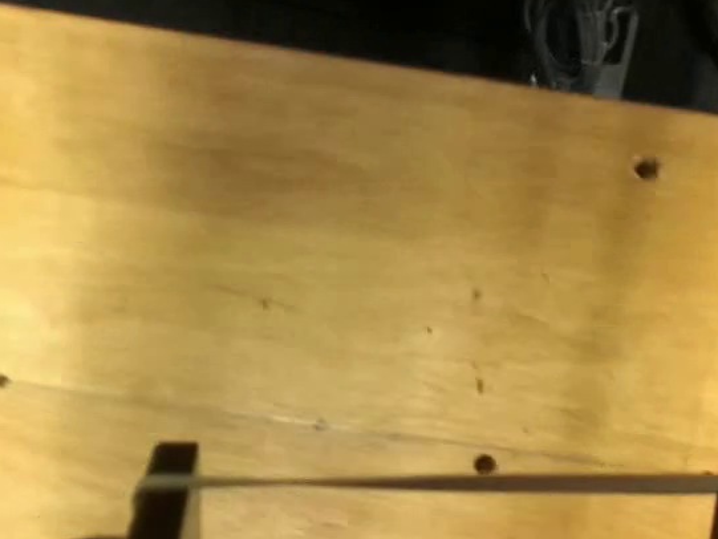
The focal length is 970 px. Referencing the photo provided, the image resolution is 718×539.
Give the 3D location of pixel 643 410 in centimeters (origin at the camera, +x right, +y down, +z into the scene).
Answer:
(11.4, 5.8, 40.1)

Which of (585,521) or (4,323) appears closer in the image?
(4,323)

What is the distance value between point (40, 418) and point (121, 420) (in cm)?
3.2

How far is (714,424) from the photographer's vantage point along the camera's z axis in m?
0.404

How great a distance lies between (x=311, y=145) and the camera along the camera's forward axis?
0.381 m

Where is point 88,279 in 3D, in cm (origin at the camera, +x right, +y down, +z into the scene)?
(-10.7, 0.4, 37.6)

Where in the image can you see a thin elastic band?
[461,481]

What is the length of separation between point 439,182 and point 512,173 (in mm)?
29

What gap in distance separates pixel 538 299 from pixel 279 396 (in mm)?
110

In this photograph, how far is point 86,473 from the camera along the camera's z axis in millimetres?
382

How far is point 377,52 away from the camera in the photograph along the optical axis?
1.285 metres

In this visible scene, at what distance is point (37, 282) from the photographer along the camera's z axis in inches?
14.75

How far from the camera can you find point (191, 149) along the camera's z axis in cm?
37.6

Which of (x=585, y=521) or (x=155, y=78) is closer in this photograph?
(x=155, y=78)

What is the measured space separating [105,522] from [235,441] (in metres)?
0.063

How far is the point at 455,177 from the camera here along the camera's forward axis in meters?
0.388

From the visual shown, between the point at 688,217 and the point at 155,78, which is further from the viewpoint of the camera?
the point at 688,217

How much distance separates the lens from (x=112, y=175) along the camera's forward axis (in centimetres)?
37.4
